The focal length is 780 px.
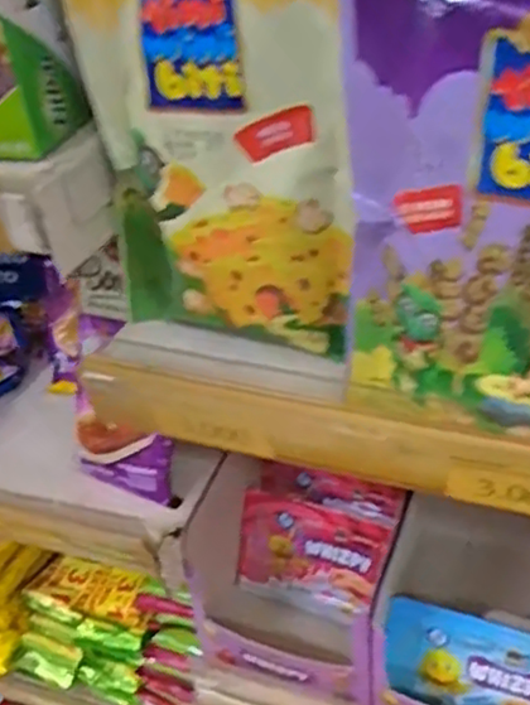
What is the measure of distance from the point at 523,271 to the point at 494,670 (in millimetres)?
273

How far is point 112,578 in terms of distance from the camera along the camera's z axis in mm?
550

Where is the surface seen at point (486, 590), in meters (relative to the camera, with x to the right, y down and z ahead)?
(0.144, 0.155, 0.504)

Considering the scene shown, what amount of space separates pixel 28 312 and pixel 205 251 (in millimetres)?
270

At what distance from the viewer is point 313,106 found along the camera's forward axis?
0.860 ft

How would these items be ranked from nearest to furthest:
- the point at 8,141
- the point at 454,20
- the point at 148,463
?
the point at 454,20
the point at 8,141
the point at 148,463

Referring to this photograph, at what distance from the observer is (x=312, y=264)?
292mm

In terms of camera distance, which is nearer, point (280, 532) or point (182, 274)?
point (182, 274)

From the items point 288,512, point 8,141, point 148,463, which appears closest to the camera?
point 8,141

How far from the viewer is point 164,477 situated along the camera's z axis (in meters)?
0.425

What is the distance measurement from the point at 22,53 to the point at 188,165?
0.228ft

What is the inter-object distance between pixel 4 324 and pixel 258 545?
0.714 ft

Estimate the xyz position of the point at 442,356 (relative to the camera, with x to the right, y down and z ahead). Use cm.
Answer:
(5.7, 0.1, 24.8)

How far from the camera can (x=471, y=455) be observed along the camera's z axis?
261 mm

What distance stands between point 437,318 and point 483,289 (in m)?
0.017

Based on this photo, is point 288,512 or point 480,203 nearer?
point 480,203

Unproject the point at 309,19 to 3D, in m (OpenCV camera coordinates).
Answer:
(0.014, -0.107, 0.249)

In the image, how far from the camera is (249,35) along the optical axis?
25.6cm

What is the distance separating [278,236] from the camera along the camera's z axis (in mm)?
288

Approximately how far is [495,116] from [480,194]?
22 mm

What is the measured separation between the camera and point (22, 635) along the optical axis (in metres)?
0.576

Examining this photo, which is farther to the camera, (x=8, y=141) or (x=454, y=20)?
(x=8, y=141)

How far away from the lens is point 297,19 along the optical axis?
25.0 centimetres
